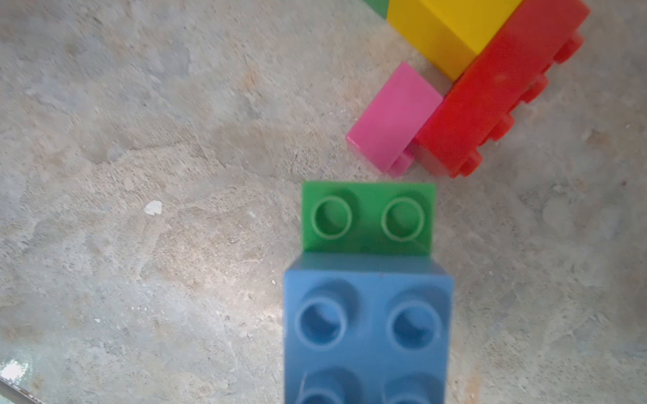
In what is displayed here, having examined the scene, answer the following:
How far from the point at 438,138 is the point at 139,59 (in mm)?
143

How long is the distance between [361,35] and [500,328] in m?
0.14

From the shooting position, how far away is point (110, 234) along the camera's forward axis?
171mm

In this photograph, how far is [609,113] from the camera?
0.14 m

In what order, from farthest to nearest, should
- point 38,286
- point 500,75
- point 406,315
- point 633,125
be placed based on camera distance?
1. point 38,286
2. point 633,125
3. point 500,75
4. point 406,315

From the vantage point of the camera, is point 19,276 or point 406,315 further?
point 19,276

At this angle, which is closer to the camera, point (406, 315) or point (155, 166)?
point (406, 315)

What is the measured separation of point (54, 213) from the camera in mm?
174

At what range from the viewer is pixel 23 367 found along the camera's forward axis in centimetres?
18.0

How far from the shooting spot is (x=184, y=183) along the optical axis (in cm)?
16.5

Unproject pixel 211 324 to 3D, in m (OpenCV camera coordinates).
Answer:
(-0.057, 0.059, 0.166)

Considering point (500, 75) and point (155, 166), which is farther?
point (155, 166)

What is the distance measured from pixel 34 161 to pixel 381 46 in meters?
0.18

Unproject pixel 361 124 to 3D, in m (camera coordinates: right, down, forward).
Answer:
(0.014, -0.025, 0.124)

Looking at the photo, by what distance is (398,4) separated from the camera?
5.19 inches

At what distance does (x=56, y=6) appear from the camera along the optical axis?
171 millimetres

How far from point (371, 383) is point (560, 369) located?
0.465 feet

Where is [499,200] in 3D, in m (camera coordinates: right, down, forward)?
(0.080, 0.000, 0.148)

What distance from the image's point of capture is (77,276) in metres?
0.17

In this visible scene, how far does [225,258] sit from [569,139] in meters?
0.17

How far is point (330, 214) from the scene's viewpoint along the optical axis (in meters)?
0.08

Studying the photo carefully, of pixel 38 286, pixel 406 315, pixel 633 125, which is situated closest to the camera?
pixel 406 315

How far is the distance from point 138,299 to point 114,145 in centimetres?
7.3
